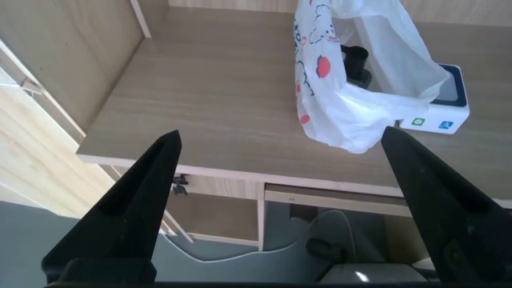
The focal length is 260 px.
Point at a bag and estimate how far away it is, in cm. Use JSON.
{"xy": [336, 88], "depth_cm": 32.2}
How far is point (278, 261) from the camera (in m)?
1.003
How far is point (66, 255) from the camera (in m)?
0.067
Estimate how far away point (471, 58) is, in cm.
59.1
